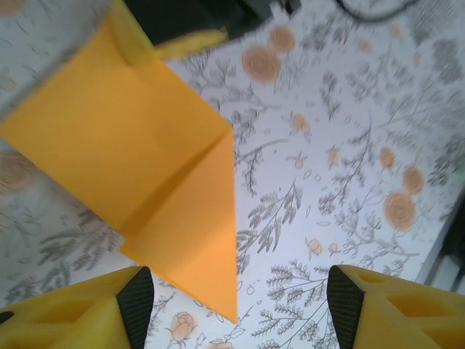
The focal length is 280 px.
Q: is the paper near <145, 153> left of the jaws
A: Yep.
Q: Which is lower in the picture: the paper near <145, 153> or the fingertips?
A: The fingertips.
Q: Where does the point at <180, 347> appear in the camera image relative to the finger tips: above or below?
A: Below.
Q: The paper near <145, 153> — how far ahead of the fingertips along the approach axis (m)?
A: 0.095
